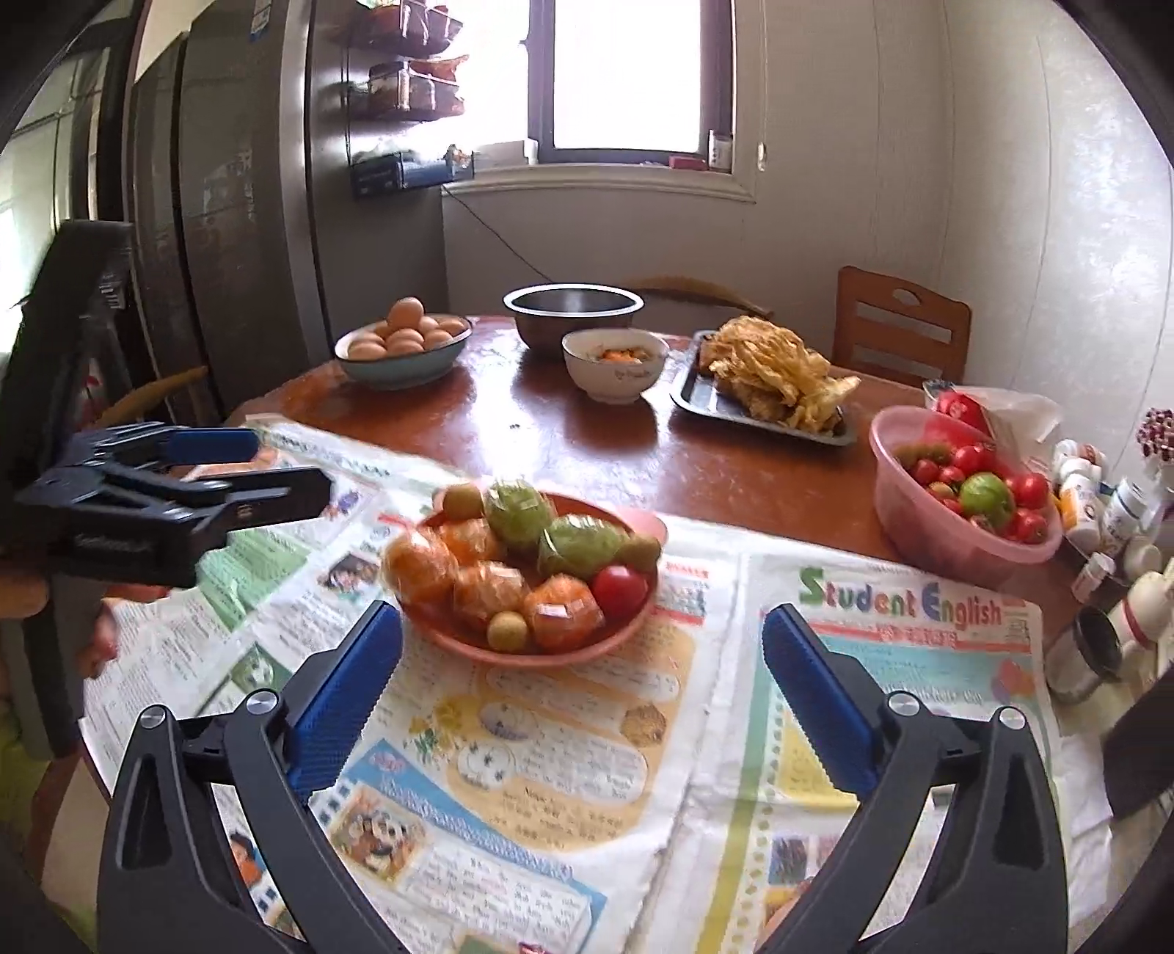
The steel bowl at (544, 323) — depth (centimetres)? Around 53.3 cm.
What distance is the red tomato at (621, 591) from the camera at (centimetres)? I'd estimate 23.4 cm.
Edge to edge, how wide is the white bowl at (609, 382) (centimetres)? Just about 10.0 cm.
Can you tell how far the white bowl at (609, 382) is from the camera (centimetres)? Its depth is about 44.6 cm.
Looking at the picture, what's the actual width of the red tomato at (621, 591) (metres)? The red tomato at (621, 591): about 0.029 m.
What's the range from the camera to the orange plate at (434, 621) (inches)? The orange plate at (434, 621) sits about 9.1 in away.
